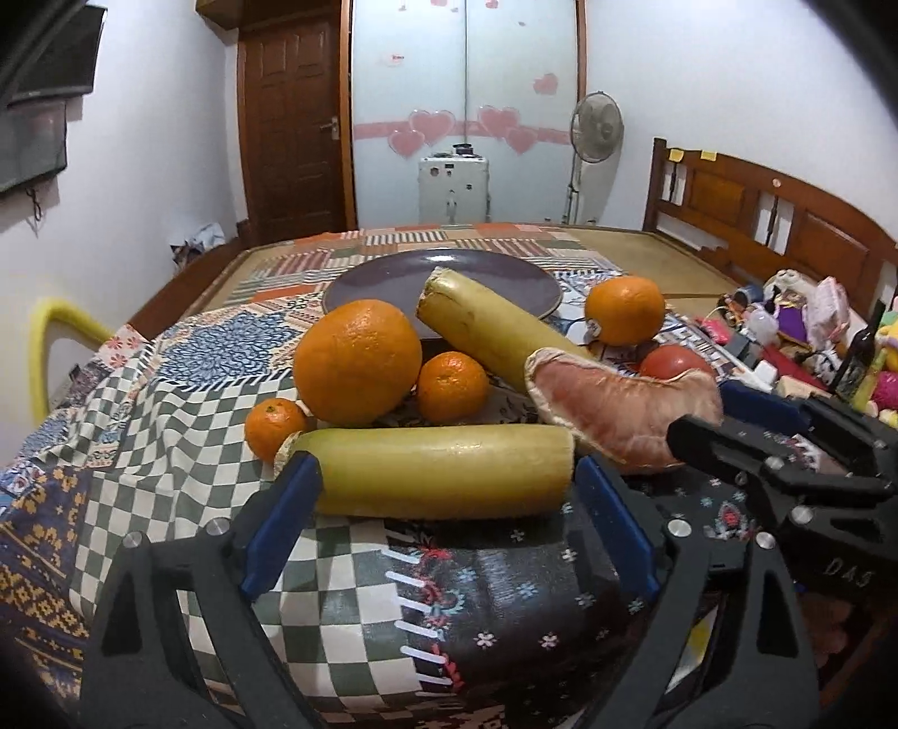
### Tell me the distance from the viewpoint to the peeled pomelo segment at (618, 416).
13.3 centimetres

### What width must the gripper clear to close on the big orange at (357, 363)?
6.3 centimetres

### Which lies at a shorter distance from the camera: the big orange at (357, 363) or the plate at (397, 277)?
The big orange

